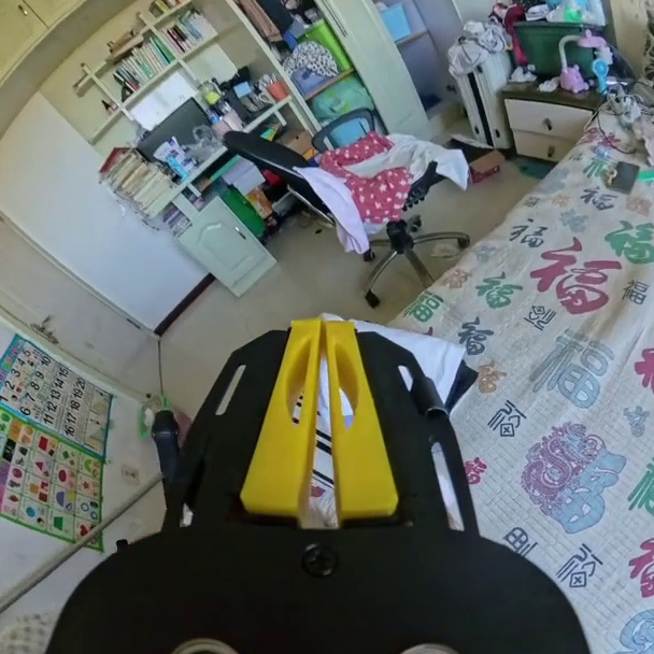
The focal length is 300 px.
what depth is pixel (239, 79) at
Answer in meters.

Roughly 1.614 m from the viewpoint.

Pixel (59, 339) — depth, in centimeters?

Somewhere near 145.0 cm.

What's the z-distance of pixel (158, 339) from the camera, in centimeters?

Its depth is about 260.7 cm.

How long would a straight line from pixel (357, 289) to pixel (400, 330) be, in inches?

Approximately 39.5 in.

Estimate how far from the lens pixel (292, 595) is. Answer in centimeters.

3.9 cm from the camera.

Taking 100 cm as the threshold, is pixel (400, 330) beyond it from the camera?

No

